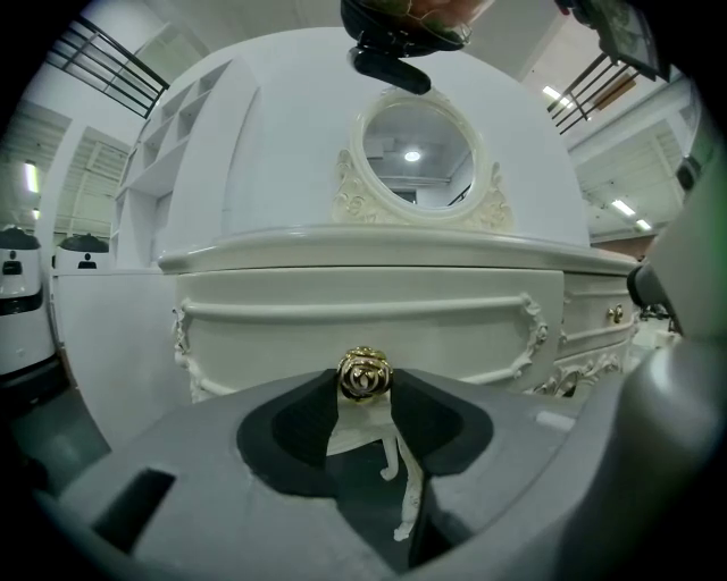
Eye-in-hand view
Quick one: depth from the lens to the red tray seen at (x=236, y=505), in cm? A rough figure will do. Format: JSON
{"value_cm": null}
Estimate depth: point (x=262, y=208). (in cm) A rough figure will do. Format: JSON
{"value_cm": 58}
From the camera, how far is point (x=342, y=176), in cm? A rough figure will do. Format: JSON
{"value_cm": 54}
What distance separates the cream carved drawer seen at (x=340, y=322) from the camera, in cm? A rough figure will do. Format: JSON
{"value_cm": 11}
